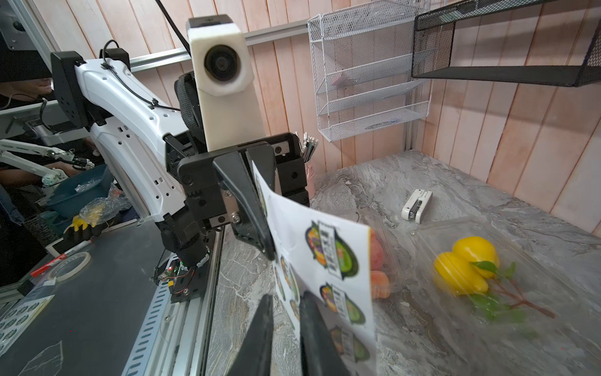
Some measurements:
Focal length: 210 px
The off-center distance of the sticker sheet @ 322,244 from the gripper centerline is 0.012 meters right.
